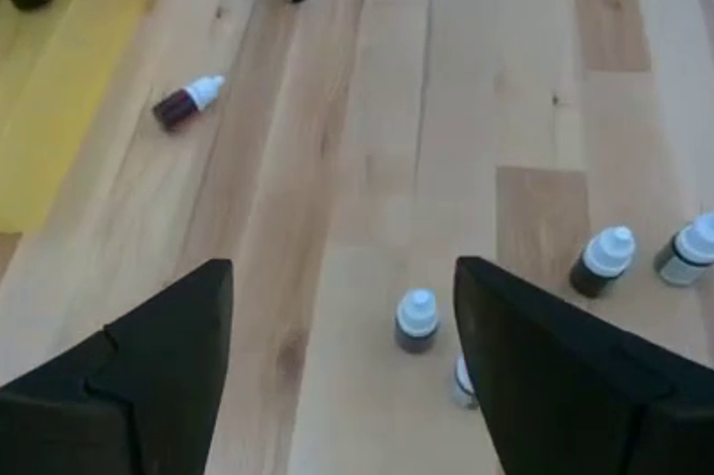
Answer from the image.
Q: Depth of the white cap at [608, 252] from the viewer?
(A) 24.6 cm
(B) 51.3 cm
A: (A) 24.6 cm
Q: Grasp planning: width of the white cap at [608, 252]?
A: 2.3 cm
